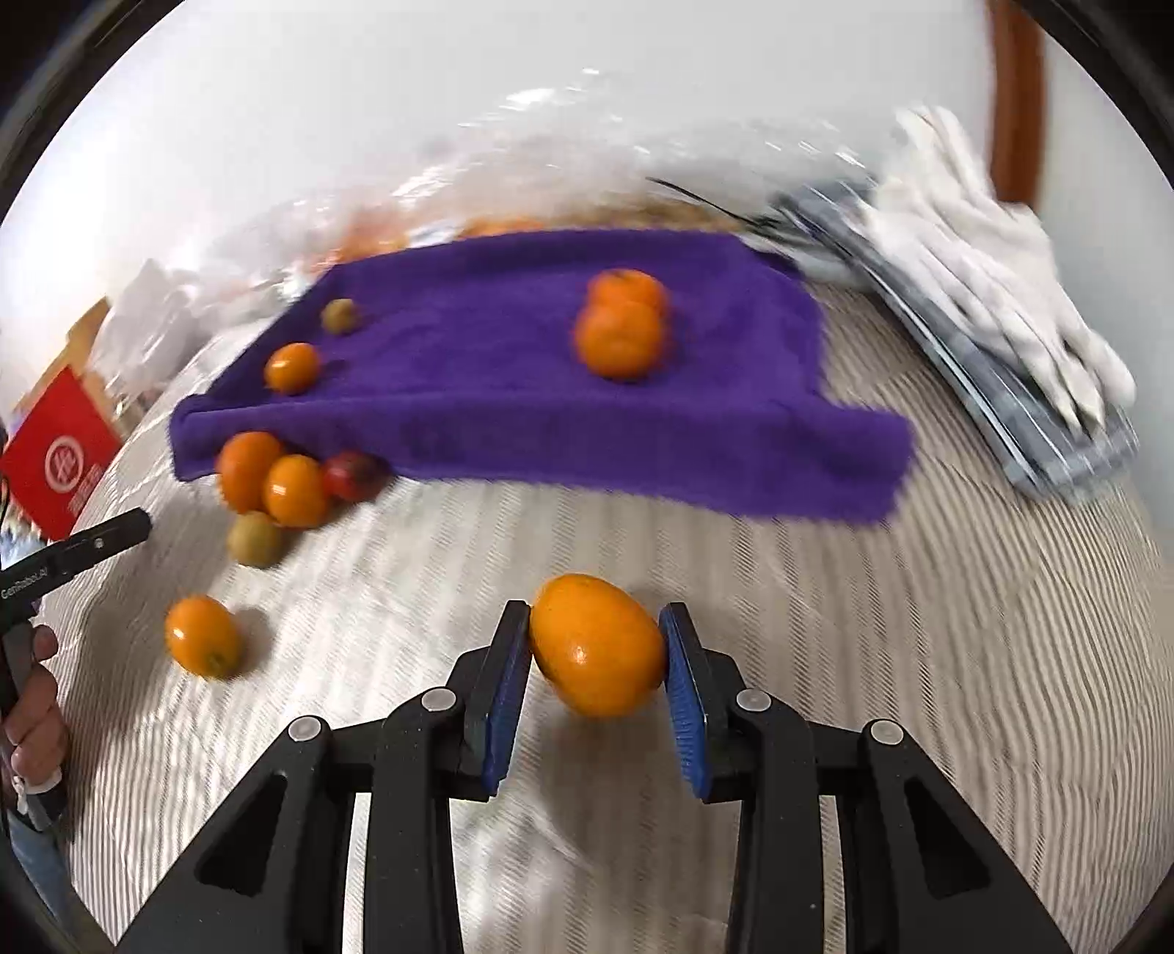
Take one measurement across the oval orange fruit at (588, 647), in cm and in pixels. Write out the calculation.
Actual size ≈ 2.9 cm
Edge pixels: (550, 682), (640, 603)
Apparent size = √((640 − 550)² + (682 − 603)²) = 120 px
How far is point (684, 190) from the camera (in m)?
0.33
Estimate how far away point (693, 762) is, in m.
0.07
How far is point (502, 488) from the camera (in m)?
0.18
